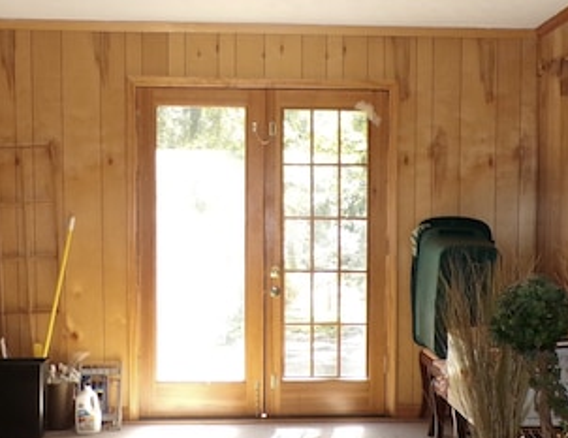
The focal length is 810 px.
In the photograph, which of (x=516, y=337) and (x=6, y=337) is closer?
(x=516, y=337)

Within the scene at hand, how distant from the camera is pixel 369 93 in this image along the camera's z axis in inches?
215

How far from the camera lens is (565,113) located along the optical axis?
16.3 feet

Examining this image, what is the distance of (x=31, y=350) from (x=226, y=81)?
218 centimetres

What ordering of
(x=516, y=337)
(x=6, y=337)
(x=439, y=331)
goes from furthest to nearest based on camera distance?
(x=6, y=337) > (x=439, y=331) > (x=516, y=337)

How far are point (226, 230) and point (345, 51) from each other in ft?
4.66

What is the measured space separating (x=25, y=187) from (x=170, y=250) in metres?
1.02

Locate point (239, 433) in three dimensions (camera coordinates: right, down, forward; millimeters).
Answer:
(-276, 1349, 5076)

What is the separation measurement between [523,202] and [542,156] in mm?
326

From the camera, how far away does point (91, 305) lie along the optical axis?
17.7 feet

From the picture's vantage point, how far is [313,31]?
540 centimetres

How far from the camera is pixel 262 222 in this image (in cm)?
542

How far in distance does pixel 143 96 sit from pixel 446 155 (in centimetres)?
205

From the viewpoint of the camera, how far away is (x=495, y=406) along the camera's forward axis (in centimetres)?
292

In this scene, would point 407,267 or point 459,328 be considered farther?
point 407,267

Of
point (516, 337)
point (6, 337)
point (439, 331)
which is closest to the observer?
point (516, 337)

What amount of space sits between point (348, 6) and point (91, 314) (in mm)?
2566

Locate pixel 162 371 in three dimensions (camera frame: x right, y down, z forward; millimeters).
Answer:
(-810, 1023, 5451)

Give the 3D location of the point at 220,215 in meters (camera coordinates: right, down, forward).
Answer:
(-0.42, -0.02, 5.43)

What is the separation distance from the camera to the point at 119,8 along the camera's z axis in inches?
198

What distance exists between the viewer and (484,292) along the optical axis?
10.7ft

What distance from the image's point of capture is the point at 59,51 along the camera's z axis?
213 inches

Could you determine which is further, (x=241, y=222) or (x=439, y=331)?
(x=241, y=222)
